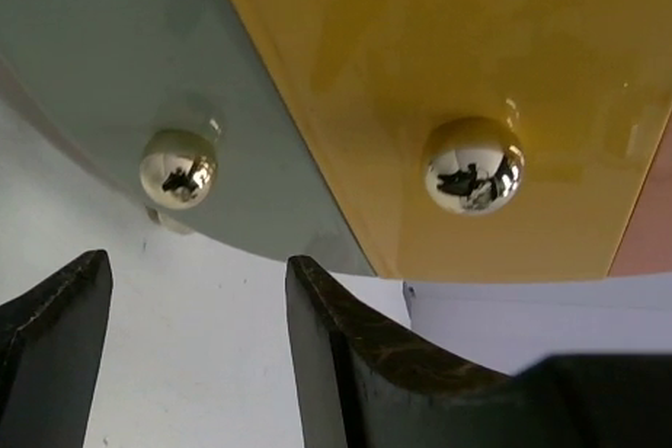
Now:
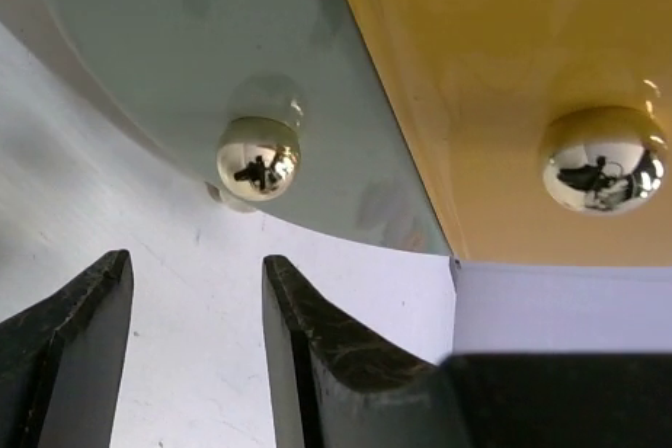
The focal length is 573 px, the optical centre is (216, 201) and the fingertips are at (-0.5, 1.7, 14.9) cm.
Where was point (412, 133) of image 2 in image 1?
[315, 145]
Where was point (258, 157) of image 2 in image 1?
[178, 168]
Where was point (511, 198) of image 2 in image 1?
[406, 208]
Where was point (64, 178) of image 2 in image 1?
[1, 191]
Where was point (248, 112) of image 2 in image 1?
[170, 126]
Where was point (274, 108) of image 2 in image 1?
[194, 123]
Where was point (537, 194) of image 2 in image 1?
[425, 201]
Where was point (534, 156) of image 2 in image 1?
[418, 164]
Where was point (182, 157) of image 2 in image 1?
[120, 179]
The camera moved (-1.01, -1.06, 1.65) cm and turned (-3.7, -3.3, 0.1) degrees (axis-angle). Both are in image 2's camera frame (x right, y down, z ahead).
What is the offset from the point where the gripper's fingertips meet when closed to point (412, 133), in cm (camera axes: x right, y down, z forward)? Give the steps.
Same point in image 1: (315, 145)
Lens distortion: small
Corrected for the turn = (315, 145) rotated by (3.7, 3.3, -0.1) degrees = (350, 106)
Disparity in x = 350 - 412 = -62 px
Pixels from centre = 350 - 216 = 134 px
Depth = (focal length * move right - pixels from centre * move ahead) / disparity = (573 * (-1.01) - 134 * 1.65) / (-62) = (-578.73 - 221.1) / (-62) = -799.83 / (-62) = 12.9 cm
Right of the camera = (x - centre x) * depth / focal length = (412 - 216) * 12.9 / 573 = 4.4 cm
Down from the camera = (y - centre y) * depth / focal length = (133 - 201) * 12.9 / 573 = -1.5 cm
From the fingertips = (right, down, depth) - fingertips = (4.4, -1.5, 12.9) - (-0.5, 1.7, 14.9) = (4.9, -3.2, -2.0) cm
Would the fingertips close on that exact spot? no
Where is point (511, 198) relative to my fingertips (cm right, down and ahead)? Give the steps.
Same point in image 1: (406, 208)
Lens distortion: small
Corrected for the turn = (406, 208) rotated by (3.7, 3.3, -0.1) degrees = (444, 170)
Disparity in x = 444 - 511 = -67 px
Pixels from centre = 444 - 216 = 228 px
Depth = (focal length * move right - pixels from centre * move ahead) / disparity = (573 * (-1.01) - 228 * 1.65) / (-67) = (-578.73 - 376.2) / (-67) = -954.93 / (-67) = 14.3 cm
Right of the camera = (x - centre x) * depth / focal length = (511 - 216) * 14.3 / 573 = 7.4 cm
Down from the camera = (y - centre y) * depth / focal length = (198 - 201) * 14.3 / 573 = -0.1 cm
From the fingertips = (right, down, depth) - fingertips = (7.4, -0.1, 14.3) - (-0.5, 1.7, 14.9) = (7.9, -1.8, -0.6) cm
Would the fingertips close on that exact spot? no
